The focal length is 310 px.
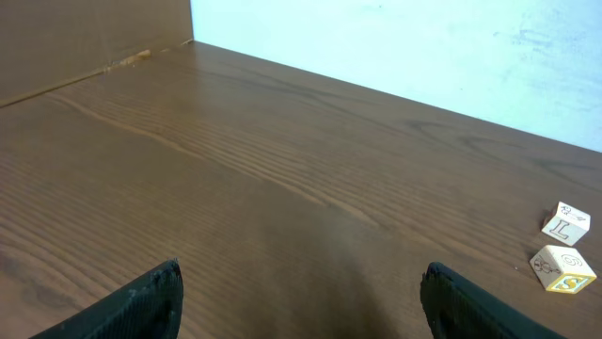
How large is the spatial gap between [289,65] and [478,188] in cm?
43.0

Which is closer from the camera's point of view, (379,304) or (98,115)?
(379,304)

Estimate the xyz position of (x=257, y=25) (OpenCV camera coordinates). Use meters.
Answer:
(-0.094, -0.294, 0.620)

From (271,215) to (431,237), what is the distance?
0.168 meters

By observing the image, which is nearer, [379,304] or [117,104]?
[379,304]

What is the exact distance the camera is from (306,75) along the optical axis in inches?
23.91

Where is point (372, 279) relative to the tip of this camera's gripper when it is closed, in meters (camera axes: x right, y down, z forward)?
(0.063, 0.063, 0.177)

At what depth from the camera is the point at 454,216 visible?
0.347 meters

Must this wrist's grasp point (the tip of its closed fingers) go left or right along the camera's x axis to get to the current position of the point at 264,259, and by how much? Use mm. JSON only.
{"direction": "left", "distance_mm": 34}

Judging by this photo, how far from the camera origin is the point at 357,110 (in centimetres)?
51.7

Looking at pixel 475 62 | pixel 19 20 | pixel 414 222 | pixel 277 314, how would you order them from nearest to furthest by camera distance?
pixel 277 314, pixel 414 222, pixel 19 20, pixel 475 62

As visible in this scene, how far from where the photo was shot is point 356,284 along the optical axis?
26.5 centimetres

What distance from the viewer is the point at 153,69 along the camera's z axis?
55.5 cm

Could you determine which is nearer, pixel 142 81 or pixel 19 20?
pixel 19 20

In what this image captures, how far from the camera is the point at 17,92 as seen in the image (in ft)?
1.395

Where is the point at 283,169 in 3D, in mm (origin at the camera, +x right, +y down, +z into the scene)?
(-24, -1, 375)

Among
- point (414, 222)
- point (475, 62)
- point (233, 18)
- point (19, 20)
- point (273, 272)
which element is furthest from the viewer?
point (233, 18)

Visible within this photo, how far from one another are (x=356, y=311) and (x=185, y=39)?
2.175 feet

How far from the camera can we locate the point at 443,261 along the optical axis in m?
0.296

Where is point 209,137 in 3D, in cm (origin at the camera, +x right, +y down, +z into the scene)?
(-12.6, -4.3, 40.8)

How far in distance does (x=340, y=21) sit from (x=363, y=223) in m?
0.401

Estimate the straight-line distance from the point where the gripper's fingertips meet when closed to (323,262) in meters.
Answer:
0.191

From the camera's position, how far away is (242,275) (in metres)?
0.259

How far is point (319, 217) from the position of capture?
322 millimetres

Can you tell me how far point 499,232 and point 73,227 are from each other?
432mm

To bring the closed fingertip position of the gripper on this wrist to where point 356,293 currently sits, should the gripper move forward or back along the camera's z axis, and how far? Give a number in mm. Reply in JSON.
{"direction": "forward", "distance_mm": 164}

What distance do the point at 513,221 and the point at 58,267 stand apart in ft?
1.488
